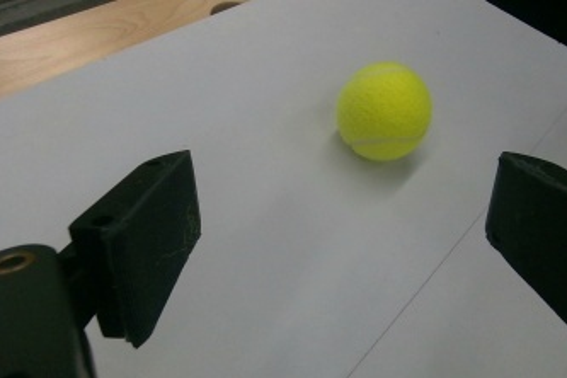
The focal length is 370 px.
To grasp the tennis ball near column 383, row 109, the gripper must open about 6.5cm.
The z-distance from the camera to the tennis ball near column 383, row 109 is 23.3cm.
